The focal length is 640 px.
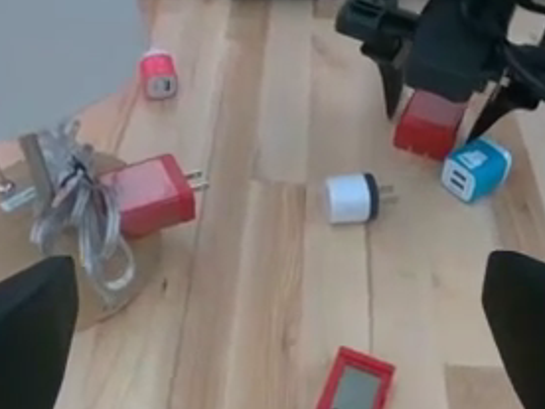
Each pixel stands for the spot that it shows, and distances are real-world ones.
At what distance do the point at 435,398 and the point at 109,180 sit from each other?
9.73 inches

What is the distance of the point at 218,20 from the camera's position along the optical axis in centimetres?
67.4

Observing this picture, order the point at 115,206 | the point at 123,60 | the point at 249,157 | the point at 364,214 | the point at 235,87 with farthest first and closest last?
the point at 235,87 → the point at 249,157 → the point at 364,214 → the point at 115,206 → the point at 123,60

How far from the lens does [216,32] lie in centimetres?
65.9

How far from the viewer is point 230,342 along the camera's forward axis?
41.7cm

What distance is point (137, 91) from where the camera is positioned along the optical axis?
590mm

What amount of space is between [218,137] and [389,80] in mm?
156

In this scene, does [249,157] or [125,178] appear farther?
[249,157]

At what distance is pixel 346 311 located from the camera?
435 mm

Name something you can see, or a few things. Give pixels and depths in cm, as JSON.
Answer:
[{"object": "blue-white charger", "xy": [474, 168], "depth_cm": 48.1}, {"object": "red charger", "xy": [425, 121], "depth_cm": 52.1}]

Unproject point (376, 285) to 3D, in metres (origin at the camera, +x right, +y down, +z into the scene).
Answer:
(0.070, 0.055, 0.449)

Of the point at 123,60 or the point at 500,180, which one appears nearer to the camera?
the point at 123,60

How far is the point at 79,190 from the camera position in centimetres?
38.9

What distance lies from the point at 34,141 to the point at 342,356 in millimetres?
229

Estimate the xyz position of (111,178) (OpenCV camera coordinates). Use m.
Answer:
(-0.110, -0.018, 0.429)

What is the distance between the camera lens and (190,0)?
702mm

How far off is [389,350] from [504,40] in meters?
0.218

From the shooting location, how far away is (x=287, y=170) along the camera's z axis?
0.523m
